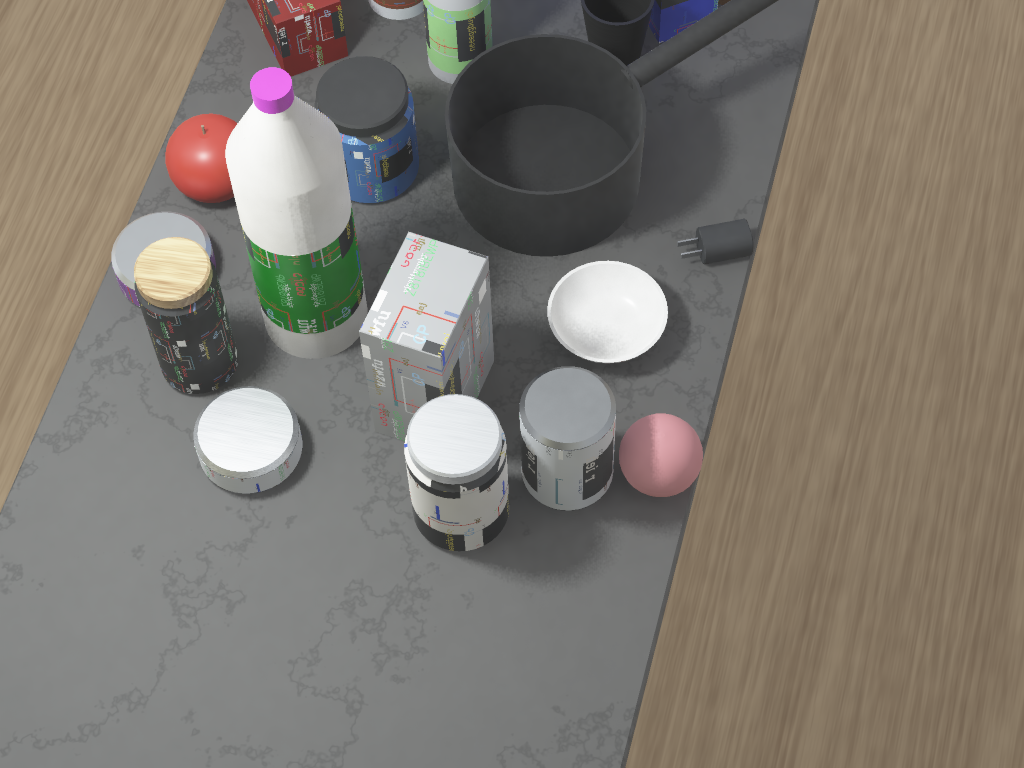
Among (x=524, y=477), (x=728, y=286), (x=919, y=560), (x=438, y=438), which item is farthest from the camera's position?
(x=919, y=560)

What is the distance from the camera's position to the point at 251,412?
1.64 meters

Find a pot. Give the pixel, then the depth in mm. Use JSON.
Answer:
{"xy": [559, 134], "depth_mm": 1817}

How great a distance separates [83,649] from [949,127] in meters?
1.77

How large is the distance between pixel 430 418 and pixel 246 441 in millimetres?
182

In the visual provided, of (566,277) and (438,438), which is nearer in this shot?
(438,438)

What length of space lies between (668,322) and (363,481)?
0.961ft

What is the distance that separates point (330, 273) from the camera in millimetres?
1611

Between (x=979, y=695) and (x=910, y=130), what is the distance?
869 millimetres

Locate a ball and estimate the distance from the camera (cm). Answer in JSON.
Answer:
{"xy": [660, 455], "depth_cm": 158.5}

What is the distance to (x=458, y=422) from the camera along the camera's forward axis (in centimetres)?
152.9

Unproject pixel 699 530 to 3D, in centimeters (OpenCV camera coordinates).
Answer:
(24.2, 18.9, 263.1)

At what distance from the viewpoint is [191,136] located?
1.74 m

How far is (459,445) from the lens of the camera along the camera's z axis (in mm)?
1519

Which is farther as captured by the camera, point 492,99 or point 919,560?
point 919,560

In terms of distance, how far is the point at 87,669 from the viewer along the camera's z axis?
1572 millimetres

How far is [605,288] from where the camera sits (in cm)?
172.8

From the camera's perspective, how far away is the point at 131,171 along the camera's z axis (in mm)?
2939

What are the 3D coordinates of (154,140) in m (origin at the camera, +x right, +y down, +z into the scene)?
(-0.521, -0.355, 2.967)
